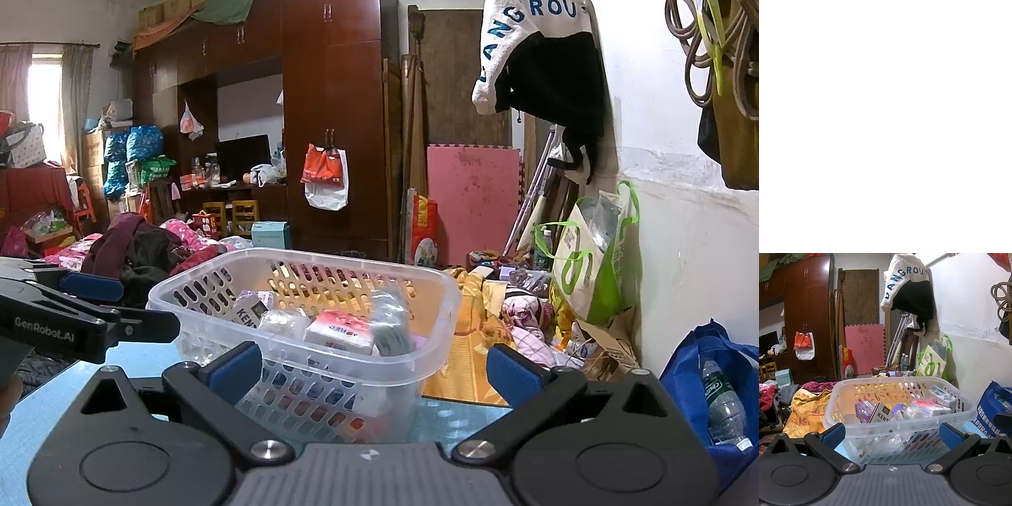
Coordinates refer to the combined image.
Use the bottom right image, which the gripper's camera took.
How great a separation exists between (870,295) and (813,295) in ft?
3.577

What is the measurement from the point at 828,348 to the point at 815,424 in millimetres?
1667

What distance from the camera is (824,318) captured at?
1953mm

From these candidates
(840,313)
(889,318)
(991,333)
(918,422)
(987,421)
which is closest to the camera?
(918,422)

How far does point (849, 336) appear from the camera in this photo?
252.6 cm

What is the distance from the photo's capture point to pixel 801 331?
1917 mm

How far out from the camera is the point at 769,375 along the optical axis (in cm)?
194.4

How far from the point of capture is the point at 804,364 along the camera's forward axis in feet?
6.896

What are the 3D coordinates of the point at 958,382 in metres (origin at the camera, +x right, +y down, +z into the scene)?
(0.535, 0.016, 0.969)

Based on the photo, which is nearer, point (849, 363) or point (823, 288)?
point (823, 288)

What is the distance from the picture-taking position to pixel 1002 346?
55.7cm

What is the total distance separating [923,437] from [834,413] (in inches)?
6.54

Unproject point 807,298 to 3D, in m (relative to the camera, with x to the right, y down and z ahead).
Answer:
(-1.204, -1.280, 1.756)

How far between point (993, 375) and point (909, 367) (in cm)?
100.5

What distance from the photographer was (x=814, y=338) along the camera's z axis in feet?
6.619

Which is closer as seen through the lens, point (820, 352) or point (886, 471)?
point (886, 471)

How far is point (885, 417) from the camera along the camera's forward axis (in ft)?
0.886
